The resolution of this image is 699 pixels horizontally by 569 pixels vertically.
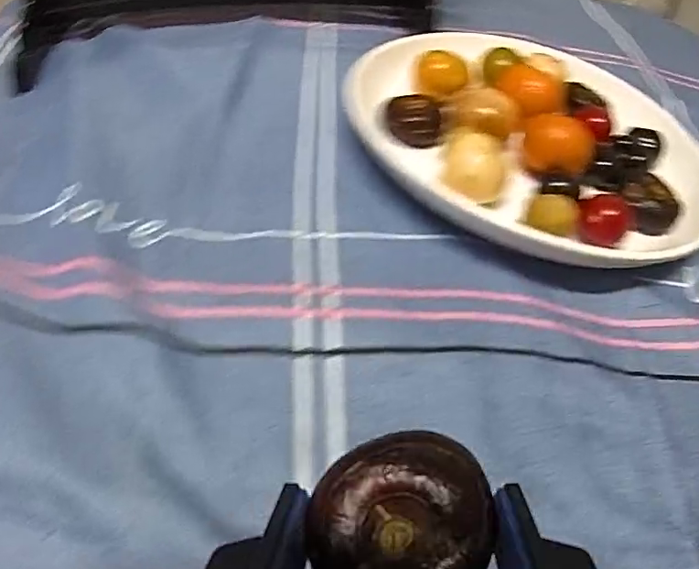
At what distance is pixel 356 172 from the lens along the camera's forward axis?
32.7cm

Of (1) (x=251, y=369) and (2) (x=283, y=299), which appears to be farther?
(2) (x=283, y=299)

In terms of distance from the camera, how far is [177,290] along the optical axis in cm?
26.0

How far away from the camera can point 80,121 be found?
1.134 ft

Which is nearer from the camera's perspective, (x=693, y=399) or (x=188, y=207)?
(x=693, y=399)

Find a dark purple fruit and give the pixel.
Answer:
[399, 537]

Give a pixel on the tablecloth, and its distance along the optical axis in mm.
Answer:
(80, 366), 223 mm

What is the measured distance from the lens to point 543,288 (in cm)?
28.5

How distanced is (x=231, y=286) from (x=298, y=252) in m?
0.04

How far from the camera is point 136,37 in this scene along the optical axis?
431 mm

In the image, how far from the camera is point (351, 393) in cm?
23.4

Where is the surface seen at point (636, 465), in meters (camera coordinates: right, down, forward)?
(0.128, 0.078, 0.218)

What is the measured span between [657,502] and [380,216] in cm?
20.2

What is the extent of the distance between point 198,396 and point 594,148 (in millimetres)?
278

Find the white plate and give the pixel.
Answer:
(399, 139)

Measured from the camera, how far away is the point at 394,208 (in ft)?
1.02

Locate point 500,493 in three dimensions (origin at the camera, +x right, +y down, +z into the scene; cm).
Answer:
(3.2, 4.4, 11.1)

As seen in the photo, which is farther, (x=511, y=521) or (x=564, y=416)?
(x=564, y=416)

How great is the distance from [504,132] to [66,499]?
310 mm

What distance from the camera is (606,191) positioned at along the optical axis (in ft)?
1.10
